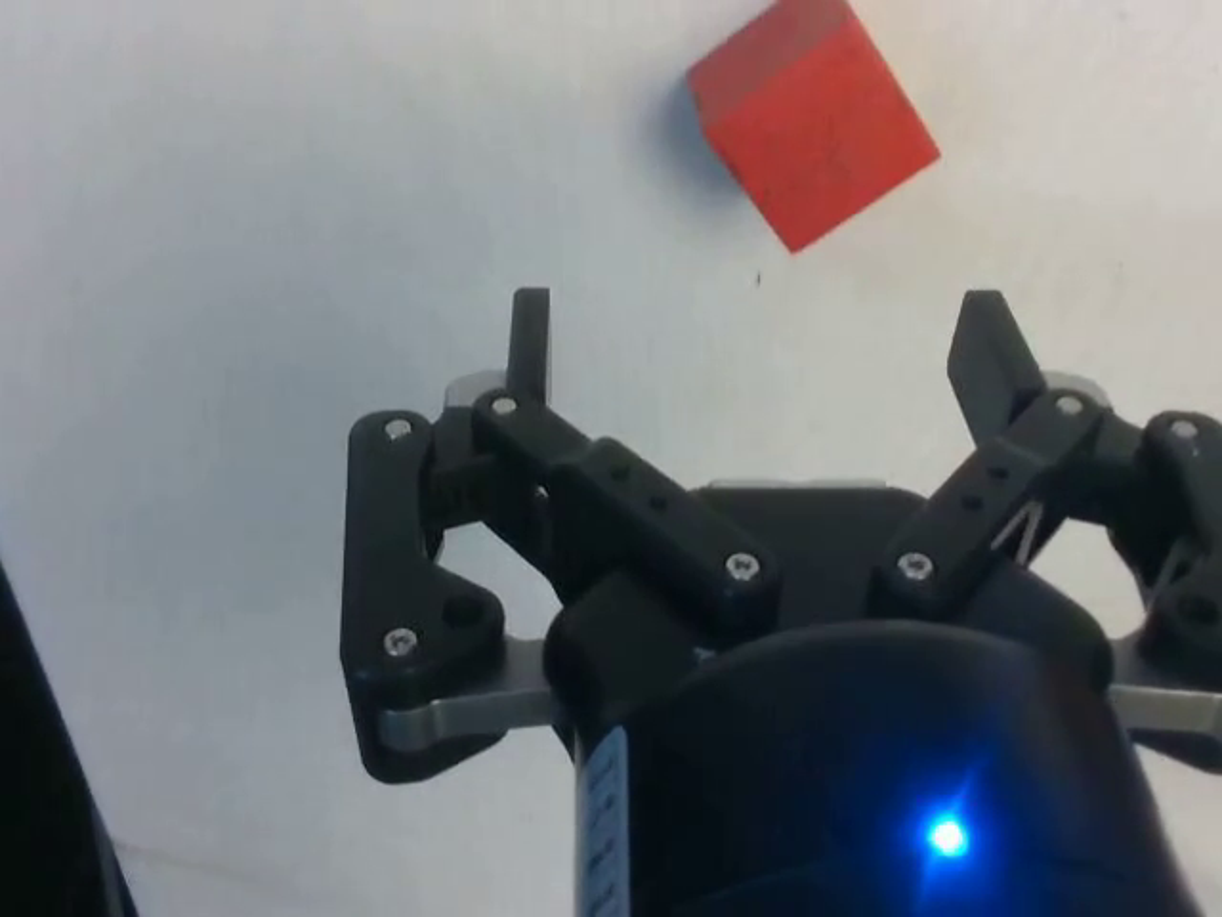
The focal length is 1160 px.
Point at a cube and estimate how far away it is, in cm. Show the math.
Pixel: (812, 117)
Endpoints: (728, 167), (885, 61)
Span in pixels = √((885 - 728)² + (167 - 61)²) = 189 px
Real span ≈ 4.9 cm
Distance from the camera = focal length · real span / span in pixels = 1160 · 4.9 / 189 = 30.1 cm
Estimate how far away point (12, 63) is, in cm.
35.7
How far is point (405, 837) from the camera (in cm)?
59.8
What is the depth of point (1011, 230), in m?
0.40
